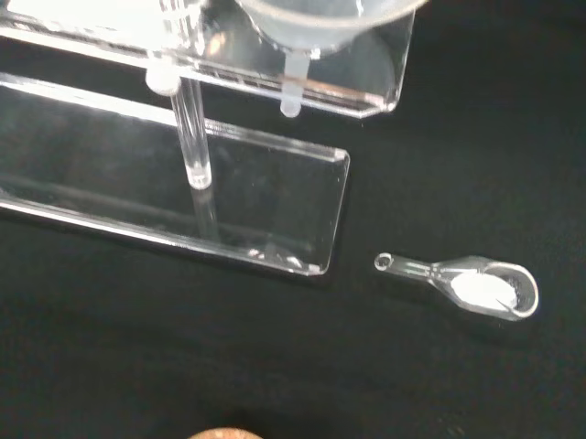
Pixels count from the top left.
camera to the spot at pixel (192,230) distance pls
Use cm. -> Depth: 37.3cm.
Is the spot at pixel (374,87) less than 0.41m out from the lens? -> Yes
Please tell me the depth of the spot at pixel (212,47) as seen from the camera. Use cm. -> Estimated at 21.2cm.
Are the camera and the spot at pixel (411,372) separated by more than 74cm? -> No
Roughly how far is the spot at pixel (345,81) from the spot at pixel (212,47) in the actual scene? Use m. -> It's about 0.052m.
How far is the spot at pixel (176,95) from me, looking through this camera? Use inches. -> Its depth is about 11.0in.
